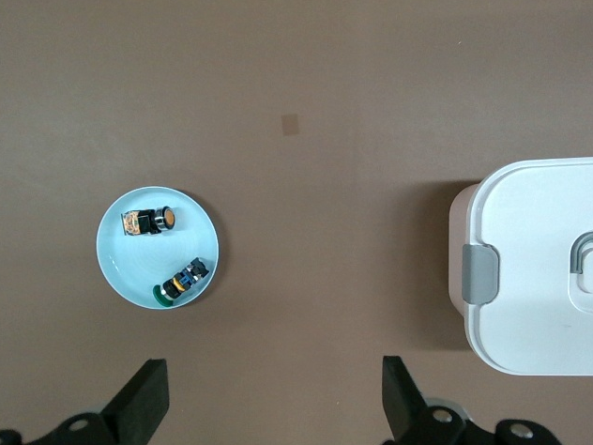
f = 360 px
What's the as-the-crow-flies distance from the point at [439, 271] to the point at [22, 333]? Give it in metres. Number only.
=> 0.663
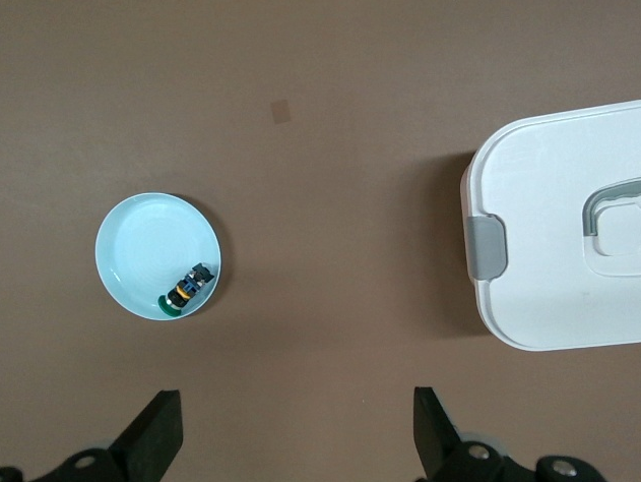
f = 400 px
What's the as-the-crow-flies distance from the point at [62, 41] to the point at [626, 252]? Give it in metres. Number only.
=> 0.736
